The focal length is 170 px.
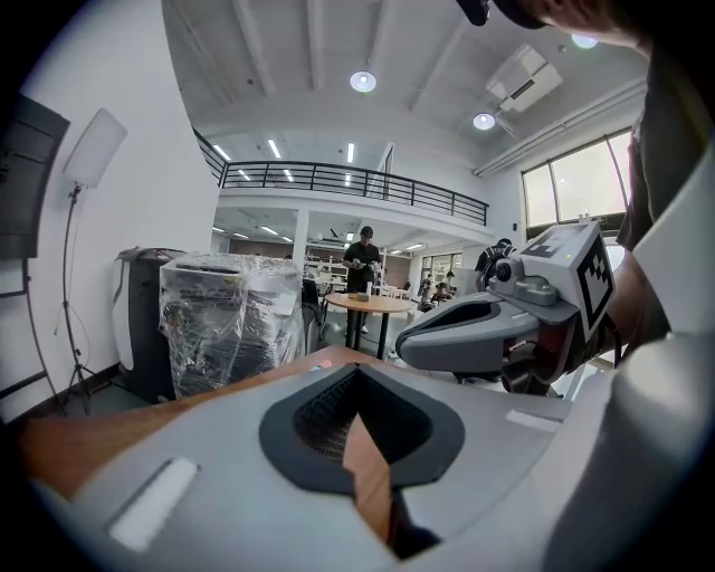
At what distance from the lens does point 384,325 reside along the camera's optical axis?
1782mm

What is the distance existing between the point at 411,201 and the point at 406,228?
0.683 meters

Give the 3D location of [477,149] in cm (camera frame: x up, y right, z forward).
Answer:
(401.7, 366.2, 361.0)

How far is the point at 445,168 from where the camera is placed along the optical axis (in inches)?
150.04

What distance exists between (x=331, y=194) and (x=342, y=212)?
474 mm

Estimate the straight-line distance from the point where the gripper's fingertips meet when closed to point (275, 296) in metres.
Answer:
0.568

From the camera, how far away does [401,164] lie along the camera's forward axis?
3.766 meters

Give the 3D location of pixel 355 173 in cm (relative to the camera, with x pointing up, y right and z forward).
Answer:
(263.0, -0.3, 366.8)

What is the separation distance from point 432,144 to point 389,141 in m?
1.239

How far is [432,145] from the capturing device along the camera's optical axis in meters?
3.616

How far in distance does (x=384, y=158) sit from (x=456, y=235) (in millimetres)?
2800

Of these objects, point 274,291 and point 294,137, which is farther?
point 294,137

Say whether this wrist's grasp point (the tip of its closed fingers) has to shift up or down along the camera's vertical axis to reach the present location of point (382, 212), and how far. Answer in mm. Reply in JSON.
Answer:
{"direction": "up", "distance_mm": 1638}

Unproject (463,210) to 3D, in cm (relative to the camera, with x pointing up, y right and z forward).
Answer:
(197.6, 294.7, 398.1)

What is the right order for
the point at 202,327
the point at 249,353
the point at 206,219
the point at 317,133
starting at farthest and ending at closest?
the point at 317,133 → the point at 206,219 → the point at 249,353 → the point at 202,327

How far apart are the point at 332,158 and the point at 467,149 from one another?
396.2 centimetres

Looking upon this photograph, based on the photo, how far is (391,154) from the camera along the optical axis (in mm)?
3693

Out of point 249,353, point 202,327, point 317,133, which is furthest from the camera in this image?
point 317,133

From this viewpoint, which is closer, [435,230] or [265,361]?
[265,361]

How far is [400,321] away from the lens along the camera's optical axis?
362.9cm

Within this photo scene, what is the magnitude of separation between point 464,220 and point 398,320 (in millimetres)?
3103

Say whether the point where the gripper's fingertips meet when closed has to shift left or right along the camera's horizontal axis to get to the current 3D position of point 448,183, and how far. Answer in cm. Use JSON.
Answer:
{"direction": "right", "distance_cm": 252.5}

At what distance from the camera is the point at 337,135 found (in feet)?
11.481

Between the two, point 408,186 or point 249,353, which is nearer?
point 249,353

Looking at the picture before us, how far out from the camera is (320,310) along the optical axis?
1649mm

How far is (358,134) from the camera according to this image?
136.78 inches

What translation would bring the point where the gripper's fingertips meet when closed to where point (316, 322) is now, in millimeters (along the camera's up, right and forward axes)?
(-335, -387, 1469)
